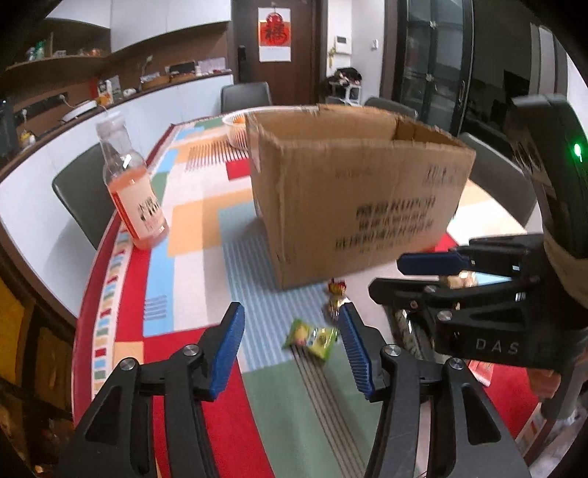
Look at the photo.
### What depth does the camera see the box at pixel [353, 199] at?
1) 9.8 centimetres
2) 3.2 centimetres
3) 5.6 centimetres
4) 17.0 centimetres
4

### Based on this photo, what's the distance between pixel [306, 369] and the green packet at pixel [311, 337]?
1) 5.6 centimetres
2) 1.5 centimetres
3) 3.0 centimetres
3

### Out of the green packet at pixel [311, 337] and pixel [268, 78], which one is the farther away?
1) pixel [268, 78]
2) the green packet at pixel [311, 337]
1

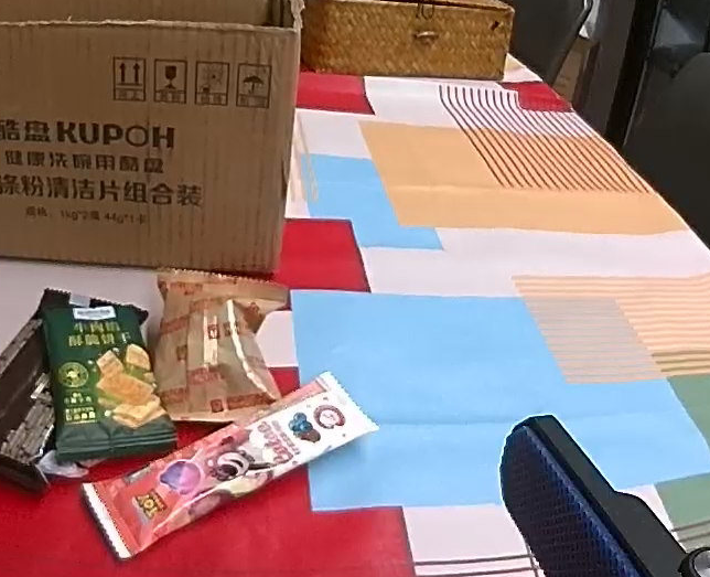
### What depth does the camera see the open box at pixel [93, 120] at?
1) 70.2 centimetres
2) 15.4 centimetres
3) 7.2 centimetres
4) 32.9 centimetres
4

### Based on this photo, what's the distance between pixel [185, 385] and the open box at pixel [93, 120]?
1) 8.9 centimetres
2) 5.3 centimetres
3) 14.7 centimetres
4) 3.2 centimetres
3

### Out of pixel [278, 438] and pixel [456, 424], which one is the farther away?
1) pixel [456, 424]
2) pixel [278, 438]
1

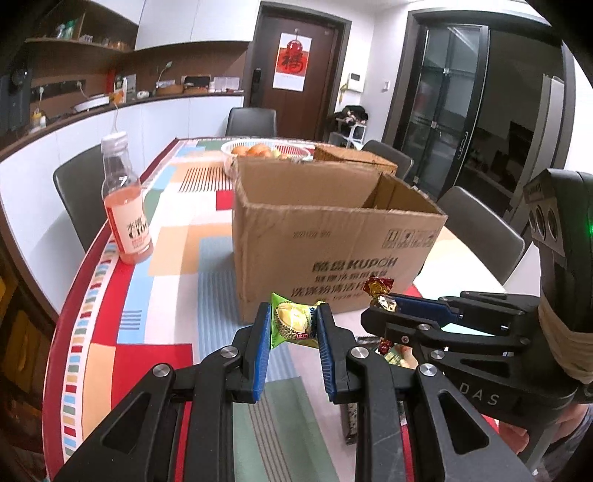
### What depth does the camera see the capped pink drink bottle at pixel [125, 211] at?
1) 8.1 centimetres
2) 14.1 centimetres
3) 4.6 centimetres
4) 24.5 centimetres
4

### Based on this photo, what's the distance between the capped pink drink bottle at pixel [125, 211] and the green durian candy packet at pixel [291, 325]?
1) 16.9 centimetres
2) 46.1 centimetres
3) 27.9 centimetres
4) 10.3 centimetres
3

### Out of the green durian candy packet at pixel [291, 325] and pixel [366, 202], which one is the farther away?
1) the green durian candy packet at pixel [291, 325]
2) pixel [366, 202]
2

